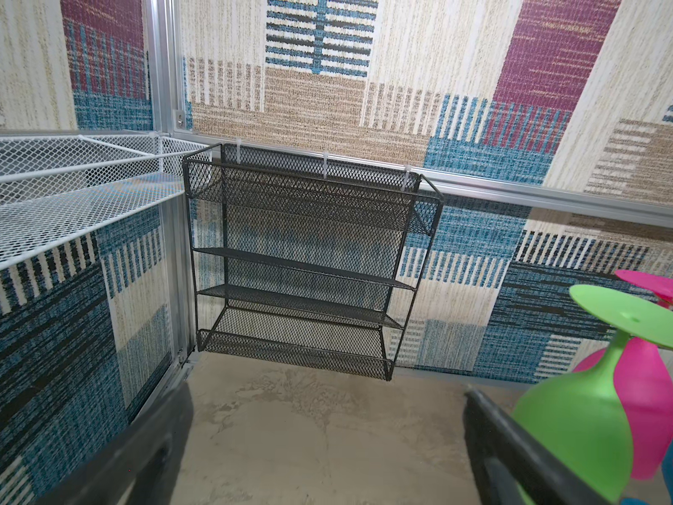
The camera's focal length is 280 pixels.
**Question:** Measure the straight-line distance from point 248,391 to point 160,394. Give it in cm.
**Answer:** 17.0 cm.

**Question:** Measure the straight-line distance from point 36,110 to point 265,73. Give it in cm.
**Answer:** 28.4 cm.

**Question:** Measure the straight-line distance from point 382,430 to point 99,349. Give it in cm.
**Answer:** 44.4 cm.

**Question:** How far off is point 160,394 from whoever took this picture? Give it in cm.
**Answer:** 52.1 cm.

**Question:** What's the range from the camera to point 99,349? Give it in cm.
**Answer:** 38.3 cm.

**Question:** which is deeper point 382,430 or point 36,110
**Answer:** Point 382,430.

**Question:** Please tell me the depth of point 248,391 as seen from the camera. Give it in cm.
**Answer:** 50.9 cm.

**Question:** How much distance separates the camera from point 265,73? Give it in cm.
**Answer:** 43.2 cm.

